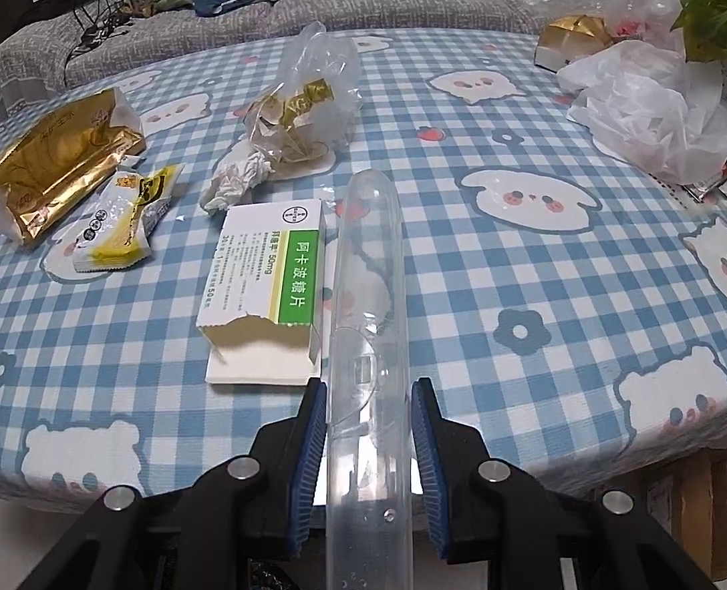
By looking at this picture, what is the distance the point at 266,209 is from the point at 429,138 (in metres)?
0.163

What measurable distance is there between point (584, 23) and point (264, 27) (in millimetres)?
764

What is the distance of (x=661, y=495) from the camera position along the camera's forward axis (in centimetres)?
46.2

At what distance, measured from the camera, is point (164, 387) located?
199 mm

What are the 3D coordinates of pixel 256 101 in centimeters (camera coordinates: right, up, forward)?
(-8.6, 15.5, 29.6)

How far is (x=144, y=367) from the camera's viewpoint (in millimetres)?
206

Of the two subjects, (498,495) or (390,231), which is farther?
(390,231)

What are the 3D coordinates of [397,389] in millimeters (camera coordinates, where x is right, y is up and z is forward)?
(12, -33, 141)

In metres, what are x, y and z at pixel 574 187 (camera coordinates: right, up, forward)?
(0.167, 0.085, 0.288)

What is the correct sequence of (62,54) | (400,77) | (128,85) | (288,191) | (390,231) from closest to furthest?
(390,231) → (288,191) → (400,77) → (128,85) → (62,54)

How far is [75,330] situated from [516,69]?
0.532 meters

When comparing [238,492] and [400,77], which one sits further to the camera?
[400,77]

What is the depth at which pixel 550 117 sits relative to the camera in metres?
0.356

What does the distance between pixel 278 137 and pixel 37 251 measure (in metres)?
0.232

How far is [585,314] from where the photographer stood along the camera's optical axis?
0.217 meters

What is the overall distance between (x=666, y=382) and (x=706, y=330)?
0.063m

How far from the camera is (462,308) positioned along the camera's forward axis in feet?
0.735

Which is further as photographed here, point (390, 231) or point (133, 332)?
point (133, 332)

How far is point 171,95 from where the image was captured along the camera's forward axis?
0.424m

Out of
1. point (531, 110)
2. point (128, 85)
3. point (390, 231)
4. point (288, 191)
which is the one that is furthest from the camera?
point (128, 85)

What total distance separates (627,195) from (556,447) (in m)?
0.228

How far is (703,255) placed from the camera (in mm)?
243

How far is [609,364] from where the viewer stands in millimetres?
197
